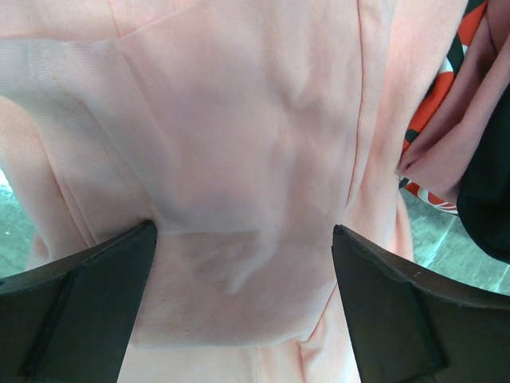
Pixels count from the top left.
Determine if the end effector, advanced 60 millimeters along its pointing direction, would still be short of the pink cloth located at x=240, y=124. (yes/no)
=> No.
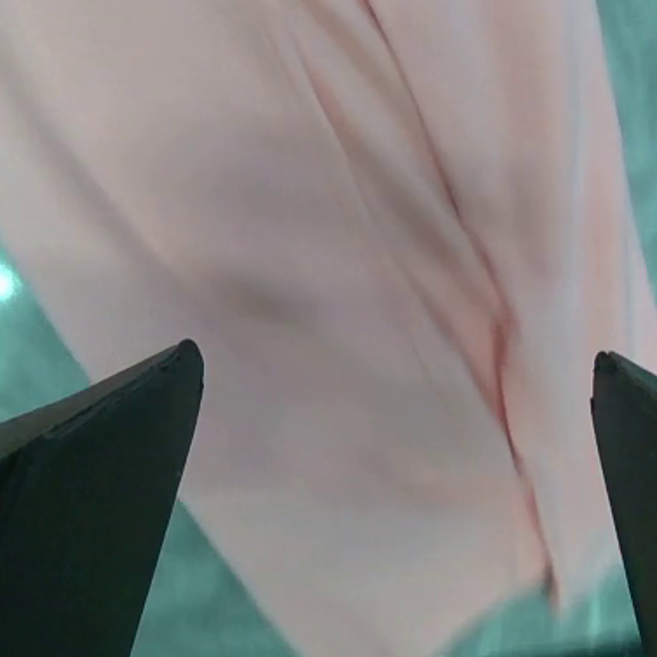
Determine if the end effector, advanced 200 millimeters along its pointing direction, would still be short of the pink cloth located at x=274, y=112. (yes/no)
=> No.
